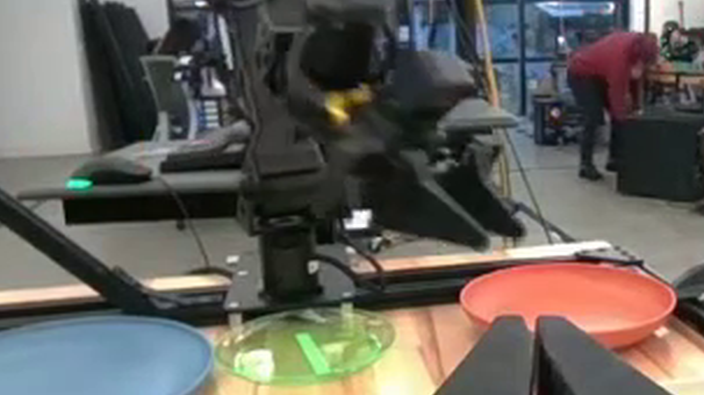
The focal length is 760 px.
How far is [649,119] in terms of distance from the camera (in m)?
4.432

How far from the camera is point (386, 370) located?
0.628 metres

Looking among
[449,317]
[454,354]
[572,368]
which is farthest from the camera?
[449,317]

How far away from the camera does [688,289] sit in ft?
2.249

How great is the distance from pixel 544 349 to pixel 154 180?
3.880 feet

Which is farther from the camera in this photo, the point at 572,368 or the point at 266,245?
the point at 266,245

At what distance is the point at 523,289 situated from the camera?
0.759 meters

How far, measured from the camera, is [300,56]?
554 mm

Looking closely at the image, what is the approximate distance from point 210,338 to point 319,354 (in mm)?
127

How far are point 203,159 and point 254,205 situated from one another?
500 mm

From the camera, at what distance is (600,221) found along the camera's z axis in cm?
420.1

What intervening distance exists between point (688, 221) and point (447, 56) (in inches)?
157.70

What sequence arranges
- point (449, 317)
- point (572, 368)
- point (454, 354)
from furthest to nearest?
point (449, 317), point (454, 354), point (572, 368)

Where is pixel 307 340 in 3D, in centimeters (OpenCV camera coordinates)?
(-3.7, 12.9, 69.0)

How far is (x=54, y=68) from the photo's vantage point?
5.907m

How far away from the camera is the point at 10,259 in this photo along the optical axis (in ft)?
13.042

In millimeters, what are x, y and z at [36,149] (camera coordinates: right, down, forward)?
(-2294, -347, 5984)

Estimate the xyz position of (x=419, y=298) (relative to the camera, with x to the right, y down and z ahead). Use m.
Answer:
(0.072, 0.105, 0.777)

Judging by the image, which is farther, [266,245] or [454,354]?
[266,245]

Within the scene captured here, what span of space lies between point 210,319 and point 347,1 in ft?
1.242

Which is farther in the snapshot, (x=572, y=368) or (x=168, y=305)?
(x=168, y=305)

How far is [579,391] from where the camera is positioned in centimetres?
7.8

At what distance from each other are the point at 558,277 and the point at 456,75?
1.058ft
